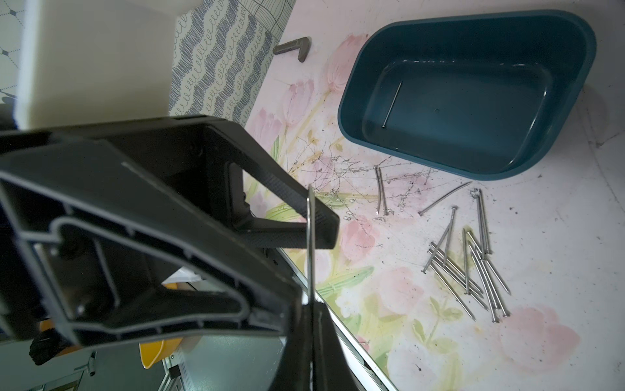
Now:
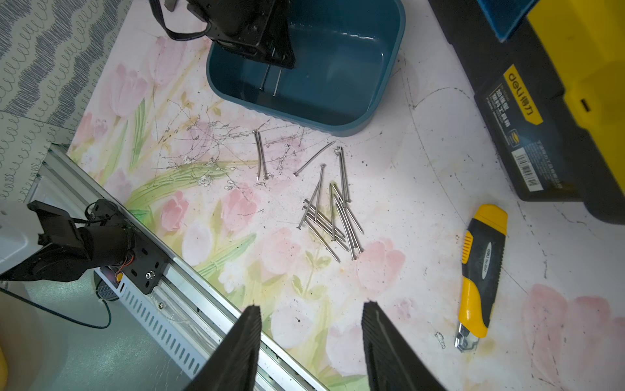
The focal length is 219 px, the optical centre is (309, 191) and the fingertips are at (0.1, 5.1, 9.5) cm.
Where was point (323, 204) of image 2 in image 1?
[454, 250]
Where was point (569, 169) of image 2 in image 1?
out of view
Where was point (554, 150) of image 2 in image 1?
out of view
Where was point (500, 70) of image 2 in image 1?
out of view
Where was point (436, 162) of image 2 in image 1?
out of view
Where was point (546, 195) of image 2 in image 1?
out of view
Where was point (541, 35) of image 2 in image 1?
out of view
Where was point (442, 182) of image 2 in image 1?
out of view
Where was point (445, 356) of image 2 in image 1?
out of view
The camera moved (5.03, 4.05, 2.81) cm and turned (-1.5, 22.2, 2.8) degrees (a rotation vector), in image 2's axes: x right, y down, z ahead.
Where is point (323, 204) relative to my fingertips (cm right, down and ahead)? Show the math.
Same point in image 1: (454, 250)
Lens distortion: small
Without the rotation = (454, 250) rotated by (1.5, -22.2, -2.8) degrees = (354, 231)
Parallax in x = 354 - 323 = 31 px
Pixels from centre = 354 - 309 = 45 px
Depth = (focal length * move right - pixels from centre * move ahead) / parallax = (219 * 5.03 - 45 * 2.81) / 31 = (1101.57 - 126.45) / 31 = 975.12 / 31 = 31.5 cm
Right of the camera = (x - centre x) * depth / focal length = (323 - 309) * 31.5 / 219 = 2.0 cm
Down from the camera = (y - centre y) * depth / focal length = (204 - 191) * 31.5 / 219 = 1.9 cm
From the fingertips = (right, down, depth) - fingertips = (2.0, 1.9, 31.5) - (0.1, 5.1, 9.5) = (1.9, -3.2, 22.0) cm
Between the fingers? no
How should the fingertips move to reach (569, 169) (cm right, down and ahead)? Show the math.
Same point in image 1: out of view, so can't triangulate
Depth ≈ 17.1 cm
Right of the camera ≈ 20.4 cm
Down from the camera ≈ -1.6 cm
From the fingertips = (right, down, depth) - fingertips = (20.4, -1.6, 17.1) - (0.1, 5.1, 9.5) = (20.3, -6.7, 7.6) cm
Between the fingers? no
